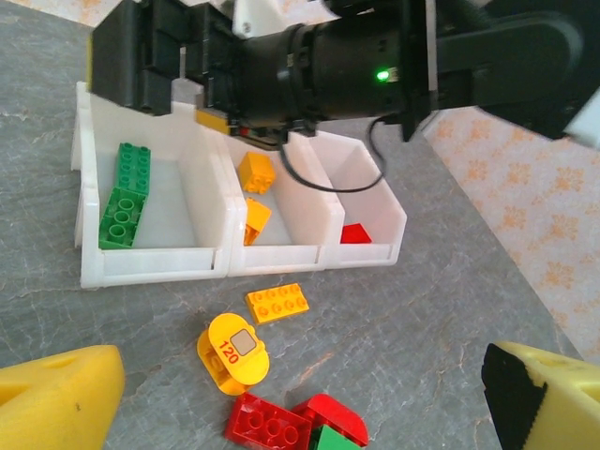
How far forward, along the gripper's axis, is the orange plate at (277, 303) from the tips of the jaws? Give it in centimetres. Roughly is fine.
24 cm
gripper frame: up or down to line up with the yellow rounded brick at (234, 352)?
down
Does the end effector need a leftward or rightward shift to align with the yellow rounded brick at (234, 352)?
left
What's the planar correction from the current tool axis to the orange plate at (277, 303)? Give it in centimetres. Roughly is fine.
2 cm to the left, 16 cm down
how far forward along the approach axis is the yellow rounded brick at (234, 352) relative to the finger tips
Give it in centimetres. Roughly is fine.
15 cm
